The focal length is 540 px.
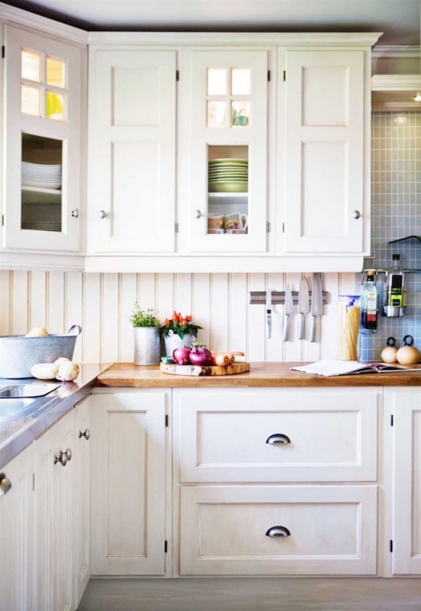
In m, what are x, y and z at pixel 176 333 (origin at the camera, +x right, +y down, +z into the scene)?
(-0.16, 0.13, 2.49)

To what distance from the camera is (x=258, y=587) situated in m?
2.11

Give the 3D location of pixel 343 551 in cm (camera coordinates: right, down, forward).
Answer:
(52, 96, 211)

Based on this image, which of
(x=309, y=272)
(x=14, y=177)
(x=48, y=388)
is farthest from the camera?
(x=309, y=272)

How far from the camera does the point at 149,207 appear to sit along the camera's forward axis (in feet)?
7.69

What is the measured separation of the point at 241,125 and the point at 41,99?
853 millimetres

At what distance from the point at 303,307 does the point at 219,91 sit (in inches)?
41.8

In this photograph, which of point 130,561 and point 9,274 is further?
point 9,274

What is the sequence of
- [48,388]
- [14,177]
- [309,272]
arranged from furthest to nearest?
[309,272] > [14,177] > [48,388]

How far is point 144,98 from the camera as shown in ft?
7.64

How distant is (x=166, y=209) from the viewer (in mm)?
2336

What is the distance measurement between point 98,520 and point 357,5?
2.34 meters

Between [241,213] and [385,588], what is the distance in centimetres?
164

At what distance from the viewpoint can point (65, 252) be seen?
2314 millimetres

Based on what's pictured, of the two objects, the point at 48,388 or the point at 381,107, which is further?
the point at 381,107

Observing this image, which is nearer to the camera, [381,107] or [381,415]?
[381,415]

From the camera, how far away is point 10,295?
8.39ft

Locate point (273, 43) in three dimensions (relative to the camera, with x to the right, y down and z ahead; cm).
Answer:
(28, -114, 233)

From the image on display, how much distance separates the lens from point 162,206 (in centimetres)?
234

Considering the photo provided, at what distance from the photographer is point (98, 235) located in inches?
92.5

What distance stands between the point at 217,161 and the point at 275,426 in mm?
1156

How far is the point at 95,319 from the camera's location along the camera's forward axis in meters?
2.62

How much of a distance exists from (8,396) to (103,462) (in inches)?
17.9
